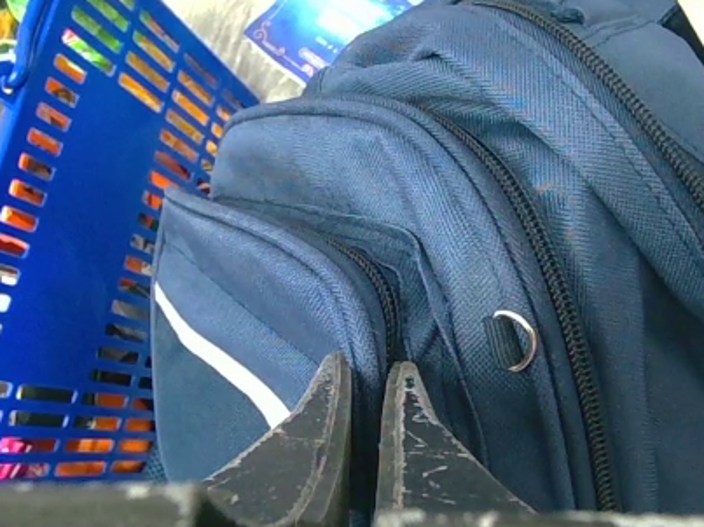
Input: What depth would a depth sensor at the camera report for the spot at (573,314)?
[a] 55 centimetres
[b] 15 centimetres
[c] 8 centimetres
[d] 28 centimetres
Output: [b]
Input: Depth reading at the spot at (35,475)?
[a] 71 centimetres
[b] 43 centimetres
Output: [b]
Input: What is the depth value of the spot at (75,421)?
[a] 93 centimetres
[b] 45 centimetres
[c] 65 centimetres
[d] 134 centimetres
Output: [b]
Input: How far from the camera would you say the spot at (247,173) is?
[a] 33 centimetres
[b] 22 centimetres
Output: [b]
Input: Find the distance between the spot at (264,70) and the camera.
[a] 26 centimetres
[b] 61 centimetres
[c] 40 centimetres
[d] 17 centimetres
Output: [b]
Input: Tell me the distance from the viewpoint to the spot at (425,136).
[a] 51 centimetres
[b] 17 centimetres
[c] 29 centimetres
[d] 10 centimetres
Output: [b]
